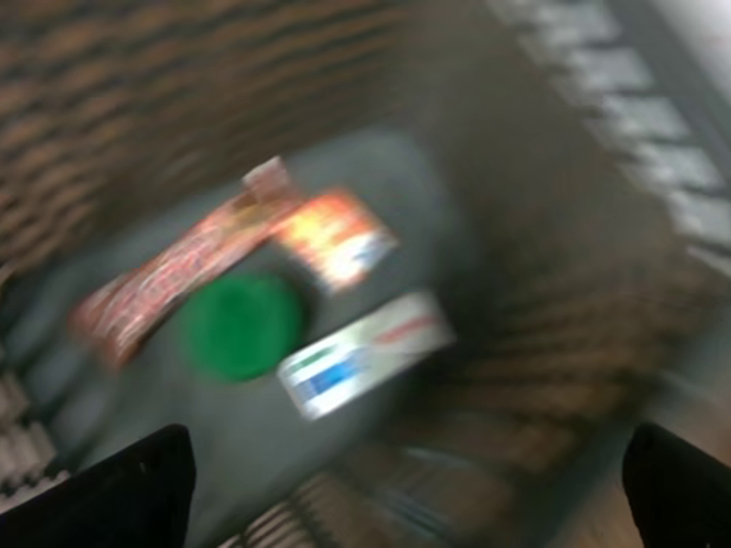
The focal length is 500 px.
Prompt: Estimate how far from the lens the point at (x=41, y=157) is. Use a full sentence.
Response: The distance from the camera to the point at (x=41, y=157) comes out to 11.5 inches.

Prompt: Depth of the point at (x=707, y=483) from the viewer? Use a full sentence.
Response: The estimated depth of the point at (x=707, y=483) from the camera is 2.9 inches.

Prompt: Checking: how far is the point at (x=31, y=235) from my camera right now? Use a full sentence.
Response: The distance from the camera to the point at (x=31, y=235) comes out to 13.4 inches.

